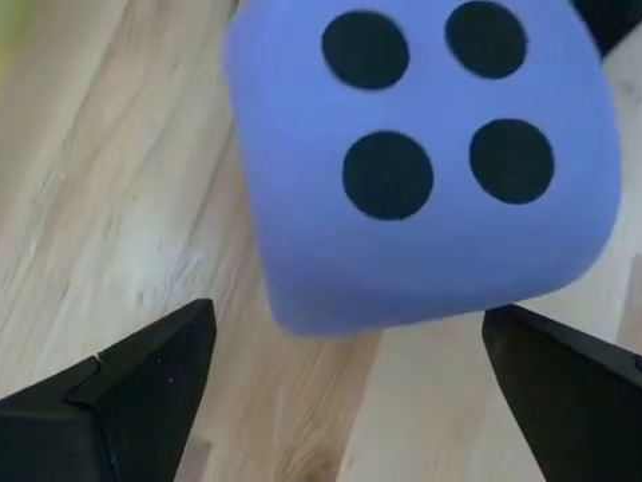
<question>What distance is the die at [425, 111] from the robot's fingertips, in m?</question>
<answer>Around 0.053 m to the die at [425, 111].</answer>
